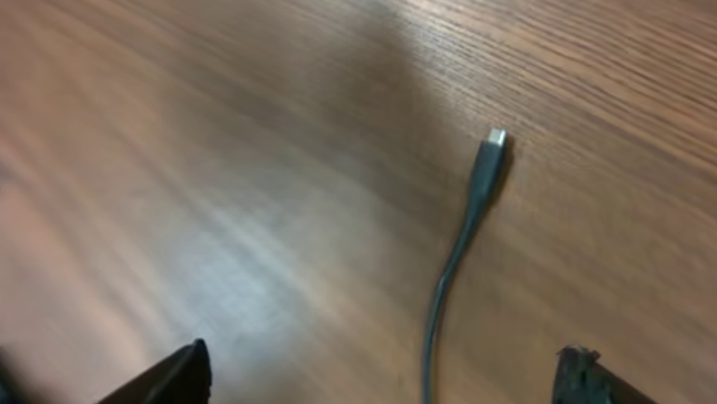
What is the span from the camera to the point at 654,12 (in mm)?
184

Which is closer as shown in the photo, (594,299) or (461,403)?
(594,299)

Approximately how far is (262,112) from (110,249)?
0.481 feet

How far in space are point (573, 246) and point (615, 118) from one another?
0.06 metres

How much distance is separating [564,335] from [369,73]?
0.488 ft

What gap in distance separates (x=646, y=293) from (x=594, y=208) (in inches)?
1.51

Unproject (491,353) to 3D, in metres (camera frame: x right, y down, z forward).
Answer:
(0.059, 0.067, 0.215)

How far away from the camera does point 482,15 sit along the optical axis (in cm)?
21.4

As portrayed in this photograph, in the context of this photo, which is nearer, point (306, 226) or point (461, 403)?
point (461, 403)

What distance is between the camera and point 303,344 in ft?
0.85

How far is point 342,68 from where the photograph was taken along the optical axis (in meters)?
0.25

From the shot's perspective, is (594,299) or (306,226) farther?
(306,226)

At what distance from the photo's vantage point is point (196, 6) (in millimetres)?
289

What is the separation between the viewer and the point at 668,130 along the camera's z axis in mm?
183

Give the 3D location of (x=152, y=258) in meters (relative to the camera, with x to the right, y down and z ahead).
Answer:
(-0.127, 0.035, 0.308)

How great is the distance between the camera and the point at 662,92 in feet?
0.60

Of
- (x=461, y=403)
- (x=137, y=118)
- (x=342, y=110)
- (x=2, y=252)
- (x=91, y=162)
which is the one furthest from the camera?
(x=2, y=252)

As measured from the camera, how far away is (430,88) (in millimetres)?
226

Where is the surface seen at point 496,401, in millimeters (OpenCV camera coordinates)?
(61, 88, 214)

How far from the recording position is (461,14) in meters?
0.22

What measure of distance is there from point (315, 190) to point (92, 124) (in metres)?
0.18

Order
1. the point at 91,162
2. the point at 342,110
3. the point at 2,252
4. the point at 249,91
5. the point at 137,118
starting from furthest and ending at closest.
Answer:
the point at 2,252 > the point at 91,162 > the point at 137,118 > the point at 249,91 > the point at 342,110

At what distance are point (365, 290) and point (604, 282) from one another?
0.11 metres
